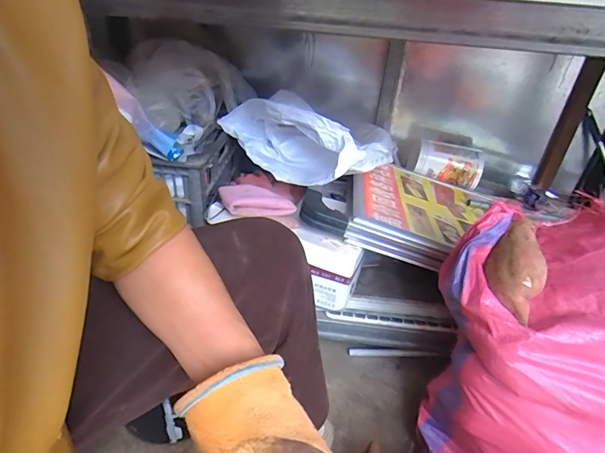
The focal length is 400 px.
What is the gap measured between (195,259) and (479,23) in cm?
44.7

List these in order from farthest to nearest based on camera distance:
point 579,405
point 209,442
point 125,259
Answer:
point 579,405 > point 125,259 > point 209,442

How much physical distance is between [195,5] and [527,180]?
3.574 ft

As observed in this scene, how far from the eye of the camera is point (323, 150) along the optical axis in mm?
865

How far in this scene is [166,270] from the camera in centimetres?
34.8

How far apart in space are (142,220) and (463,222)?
75.9 cm

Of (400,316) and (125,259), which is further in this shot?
(400,316)

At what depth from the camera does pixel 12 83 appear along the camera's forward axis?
0.205m

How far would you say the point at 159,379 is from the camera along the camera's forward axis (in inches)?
15.69

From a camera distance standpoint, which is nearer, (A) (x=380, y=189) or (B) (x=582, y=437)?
(B) (x=582, y=437)

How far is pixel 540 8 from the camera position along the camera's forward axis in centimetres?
48.2

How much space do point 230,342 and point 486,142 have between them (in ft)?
4.470

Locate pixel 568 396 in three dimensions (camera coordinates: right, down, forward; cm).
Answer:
(32.7, 20.9, 49.1)

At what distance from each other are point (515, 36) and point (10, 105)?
0.545 m

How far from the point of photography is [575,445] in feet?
1.643

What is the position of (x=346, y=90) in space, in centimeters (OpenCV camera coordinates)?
(15.7, -48.0, 140.5)

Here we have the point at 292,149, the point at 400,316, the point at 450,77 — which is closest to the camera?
the point at 400,316

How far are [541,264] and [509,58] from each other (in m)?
0.688

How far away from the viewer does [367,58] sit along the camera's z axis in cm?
121.7

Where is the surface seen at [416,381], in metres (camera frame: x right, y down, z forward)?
(0.252, 0.343, 0.882)

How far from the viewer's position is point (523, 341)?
0.497m

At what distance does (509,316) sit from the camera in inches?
20.45

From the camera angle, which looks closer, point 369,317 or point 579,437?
point 579,437
